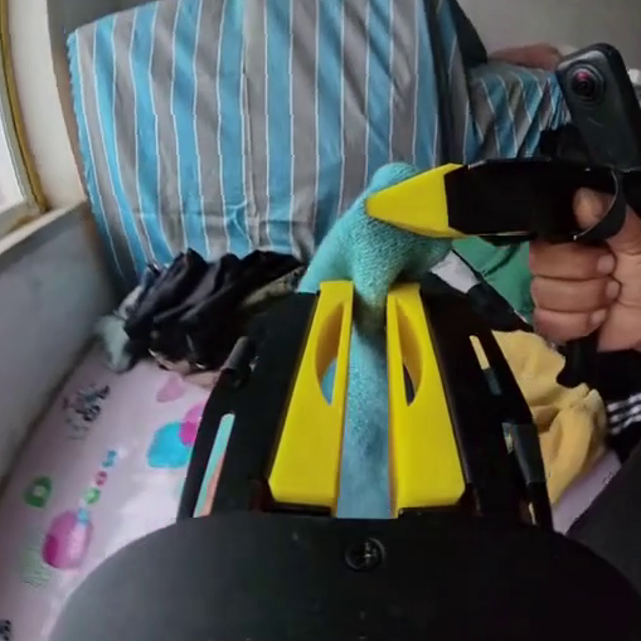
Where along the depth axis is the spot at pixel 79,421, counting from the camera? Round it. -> Maybe 91 centimetres.
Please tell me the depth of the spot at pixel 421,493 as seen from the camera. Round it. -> The spot at pixel 421,493 sits about 6 centimetres away.
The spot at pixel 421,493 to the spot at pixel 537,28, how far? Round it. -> approx 208 centimetres
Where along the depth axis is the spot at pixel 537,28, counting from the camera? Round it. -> 115 centimetres or so.
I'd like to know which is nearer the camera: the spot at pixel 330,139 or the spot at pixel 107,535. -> That would be the spot at pixel 107,535.
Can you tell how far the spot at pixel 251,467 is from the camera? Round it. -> The spot at pixel 251,467 sits about 7 centimetres away.
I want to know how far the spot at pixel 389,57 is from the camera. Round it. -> Roughly 86 centimetres from the viewpoint.
